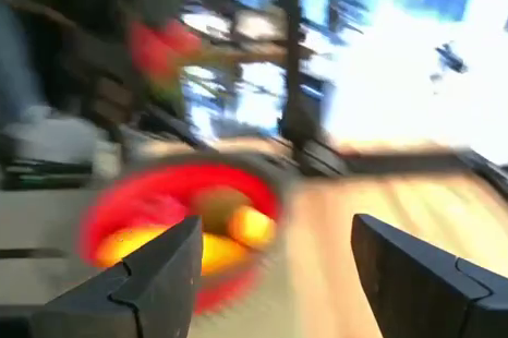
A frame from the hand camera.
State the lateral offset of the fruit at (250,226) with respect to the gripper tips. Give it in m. Left 0.012 metres.
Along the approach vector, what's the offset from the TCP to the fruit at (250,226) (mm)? 152 millimetres.
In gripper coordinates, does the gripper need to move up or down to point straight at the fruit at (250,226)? Down.
